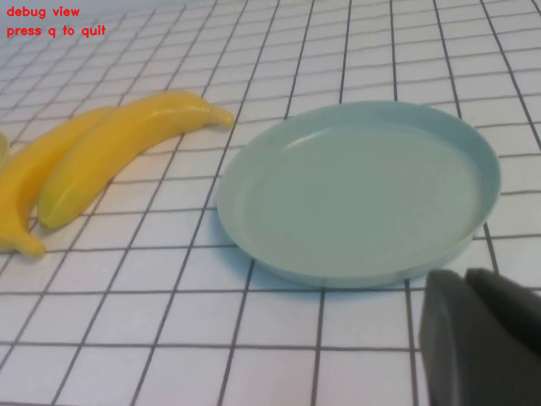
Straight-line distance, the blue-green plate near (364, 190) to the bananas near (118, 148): 21.1 cm.
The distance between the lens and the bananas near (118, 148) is 43.7 cm.
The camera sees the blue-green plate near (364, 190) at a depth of 36.9 cm.
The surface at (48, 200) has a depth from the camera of 39.4 cm.
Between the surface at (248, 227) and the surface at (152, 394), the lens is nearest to the surface at (152, 394).
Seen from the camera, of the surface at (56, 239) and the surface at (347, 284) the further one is the surface at (56, 239).
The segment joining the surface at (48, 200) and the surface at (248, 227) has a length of 15.8 cm.
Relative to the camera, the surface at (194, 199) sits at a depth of 41.5 cm.
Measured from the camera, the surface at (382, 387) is 25.6 cm away.
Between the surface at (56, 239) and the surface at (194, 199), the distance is 11.3 cm.
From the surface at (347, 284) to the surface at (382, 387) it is 6.2 cm.
